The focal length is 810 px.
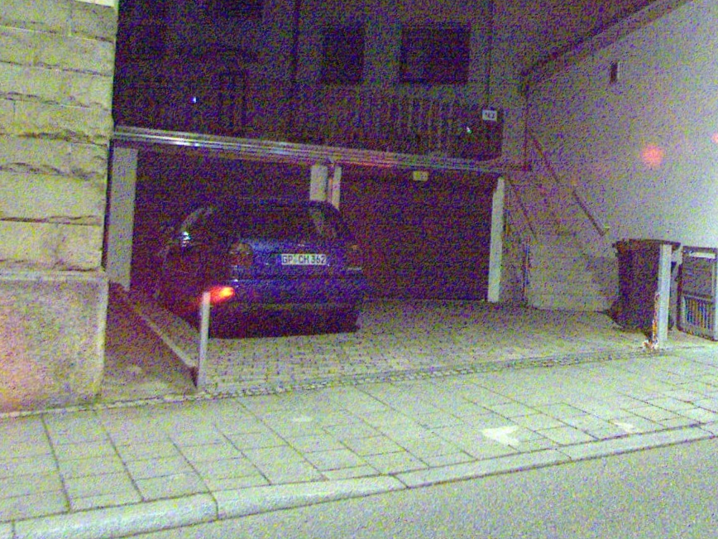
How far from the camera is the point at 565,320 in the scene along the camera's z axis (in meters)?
9.54

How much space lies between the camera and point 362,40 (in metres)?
18.7

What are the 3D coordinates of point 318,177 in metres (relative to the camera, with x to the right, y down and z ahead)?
(-0.59, -1.39, 12.96)

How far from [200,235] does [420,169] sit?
536cm

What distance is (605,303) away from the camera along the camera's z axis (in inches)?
458

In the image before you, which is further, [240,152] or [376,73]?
[376,73]

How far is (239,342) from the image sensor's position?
8.07 metres

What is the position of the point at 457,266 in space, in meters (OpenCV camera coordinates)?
(1.67, -0.05, 13.56)

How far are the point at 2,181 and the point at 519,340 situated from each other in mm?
4861

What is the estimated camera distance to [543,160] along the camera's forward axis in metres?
14.9

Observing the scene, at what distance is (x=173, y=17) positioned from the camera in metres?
20.1

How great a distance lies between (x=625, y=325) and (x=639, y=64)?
389cm

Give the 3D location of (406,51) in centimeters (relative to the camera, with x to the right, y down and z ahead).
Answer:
(118, -507, 1950)

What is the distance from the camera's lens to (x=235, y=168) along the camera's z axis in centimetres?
1275

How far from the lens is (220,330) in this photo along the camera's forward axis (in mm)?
8516

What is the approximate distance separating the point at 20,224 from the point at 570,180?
9574 mm

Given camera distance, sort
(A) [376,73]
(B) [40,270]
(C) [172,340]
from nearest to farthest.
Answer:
(B) [40,270], (C) [172,340], (A) [376,73]

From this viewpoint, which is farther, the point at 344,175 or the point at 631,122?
the point at 344,175

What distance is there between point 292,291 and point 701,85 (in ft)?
17.5

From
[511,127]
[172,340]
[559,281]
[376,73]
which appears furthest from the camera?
[376,73]

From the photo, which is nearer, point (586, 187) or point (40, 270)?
point (40, 270)

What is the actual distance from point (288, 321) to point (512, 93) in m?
9.62

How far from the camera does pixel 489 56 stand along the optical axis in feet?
56.3
